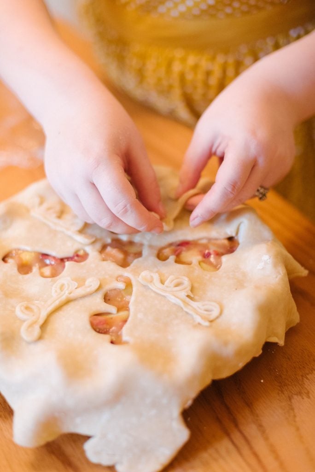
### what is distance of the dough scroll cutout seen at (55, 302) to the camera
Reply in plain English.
Around 22.4 in.

